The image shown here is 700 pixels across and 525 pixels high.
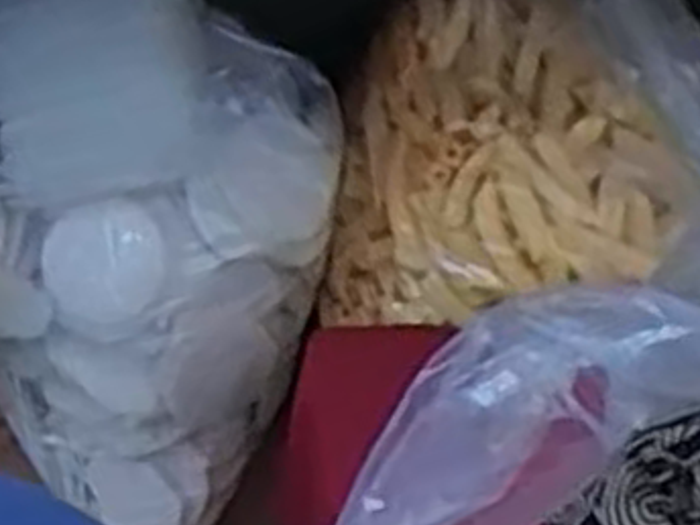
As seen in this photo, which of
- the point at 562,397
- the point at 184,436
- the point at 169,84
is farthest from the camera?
the point at 184,436

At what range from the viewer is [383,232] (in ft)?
2.562

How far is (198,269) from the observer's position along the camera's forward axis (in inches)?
27.78

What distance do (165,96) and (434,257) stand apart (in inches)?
6.73

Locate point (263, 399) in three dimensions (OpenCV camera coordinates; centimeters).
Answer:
(-5.1, 8.0, 80.2)

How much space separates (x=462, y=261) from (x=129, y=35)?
0.695 feet

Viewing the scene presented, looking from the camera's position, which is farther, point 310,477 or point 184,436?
point 184,436

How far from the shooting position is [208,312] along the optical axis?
0.729m

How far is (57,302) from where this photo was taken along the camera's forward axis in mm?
715

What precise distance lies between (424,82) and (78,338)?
0.247m

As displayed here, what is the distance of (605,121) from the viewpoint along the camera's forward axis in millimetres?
748

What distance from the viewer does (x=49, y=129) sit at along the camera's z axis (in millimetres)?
695

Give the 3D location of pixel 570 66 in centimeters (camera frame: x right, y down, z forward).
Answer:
(12.5, -11.1, 79.1)

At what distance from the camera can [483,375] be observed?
1.612 ft

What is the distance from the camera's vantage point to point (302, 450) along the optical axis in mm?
692

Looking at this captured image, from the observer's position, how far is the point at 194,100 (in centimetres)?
69.4

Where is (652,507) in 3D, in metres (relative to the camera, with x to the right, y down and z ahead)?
(0.135, 0.109, 0.618)

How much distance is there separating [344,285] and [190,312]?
0.122 m

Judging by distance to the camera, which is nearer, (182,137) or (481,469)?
(481,469)

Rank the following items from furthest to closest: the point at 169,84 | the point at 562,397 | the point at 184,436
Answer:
the point at 184,436, the point at 169,84, the point at 562,397

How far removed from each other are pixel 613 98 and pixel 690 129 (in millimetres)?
59

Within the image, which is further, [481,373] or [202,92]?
[202,92]

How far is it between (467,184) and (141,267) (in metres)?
0.179
